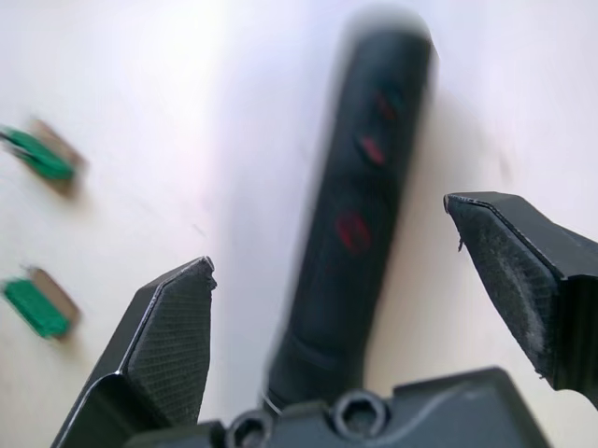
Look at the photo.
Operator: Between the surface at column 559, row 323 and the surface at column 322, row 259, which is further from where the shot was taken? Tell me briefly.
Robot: It's the surface at column 322, row 259.
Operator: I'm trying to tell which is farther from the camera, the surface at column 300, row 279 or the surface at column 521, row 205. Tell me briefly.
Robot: I think the surface at column 300, row 279.
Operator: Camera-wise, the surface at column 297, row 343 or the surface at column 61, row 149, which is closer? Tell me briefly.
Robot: The surface at column 297, row 343, by the look of it.
